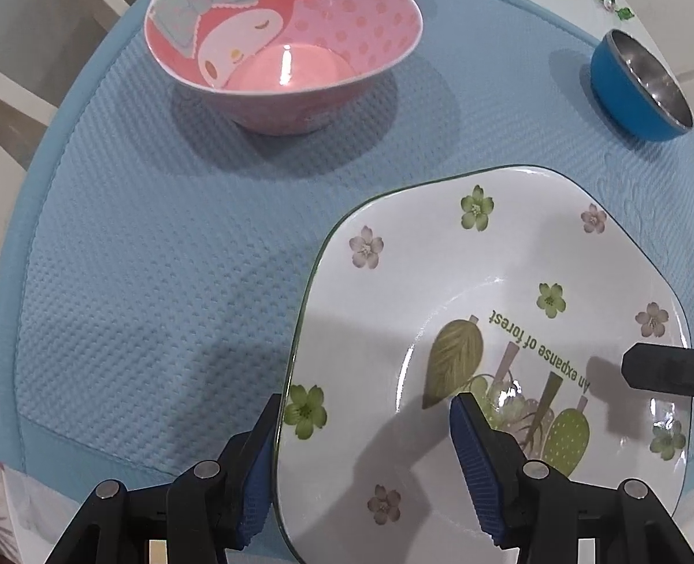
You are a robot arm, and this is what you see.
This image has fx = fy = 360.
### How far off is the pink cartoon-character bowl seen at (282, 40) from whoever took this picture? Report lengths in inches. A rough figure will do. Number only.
8

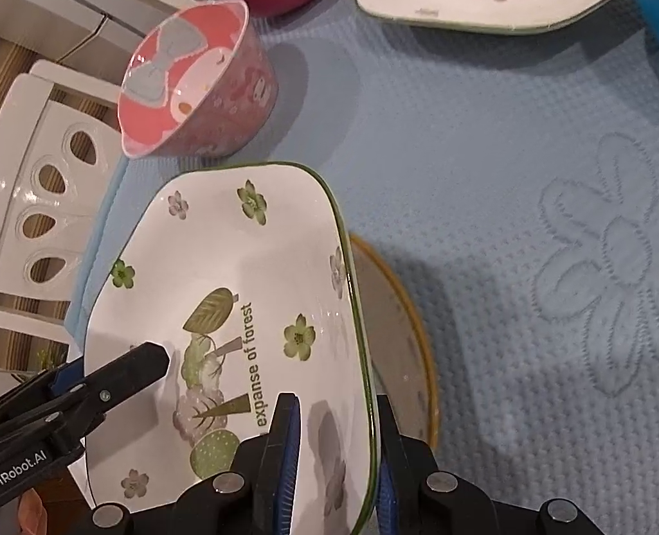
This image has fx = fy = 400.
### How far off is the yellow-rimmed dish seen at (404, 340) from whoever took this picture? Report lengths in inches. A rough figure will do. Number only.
6

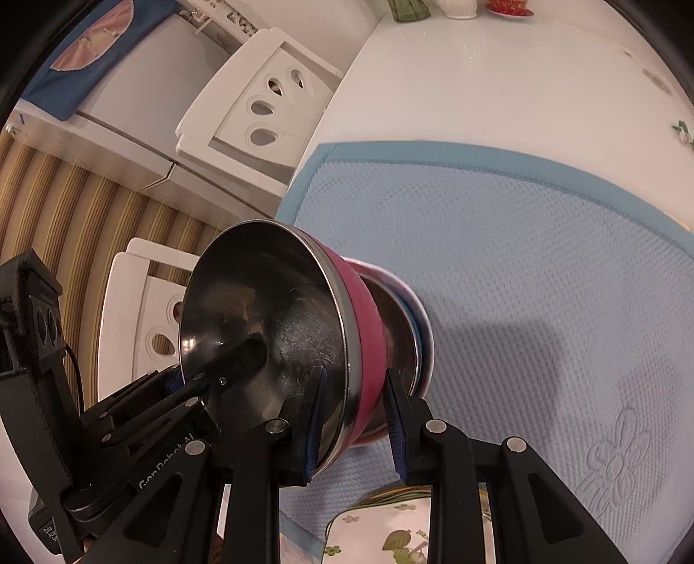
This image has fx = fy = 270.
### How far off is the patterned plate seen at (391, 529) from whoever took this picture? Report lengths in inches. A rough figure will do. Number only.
7

